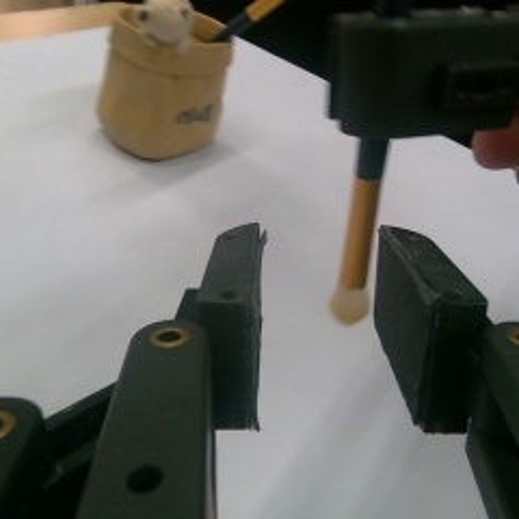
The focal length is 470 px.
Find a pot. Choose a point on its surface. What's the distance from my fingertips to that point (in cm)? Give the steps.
Where the fingertips would meet: at (314, 267), depth ~ 11.2 cm
Pot: at (165, 81), depth ~ 27.9 cm
Forward = object depth - fingertip depth = 27.9 - 11.2 = 16.7 cm
Right of the fingertips ~ -7.4 cm
Down from the fingertips ~ -10.8 cm
Straight-line distance = sqrt(forward**2 + right**2 + down**2) = sqrt(16.7**2 + (-7.4)**2 + (-10.8)**2) = 21.2 cm
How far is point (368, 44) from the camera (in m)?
0.095
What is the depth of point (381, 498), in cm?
18.5
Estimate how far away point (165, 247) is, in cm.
25.7
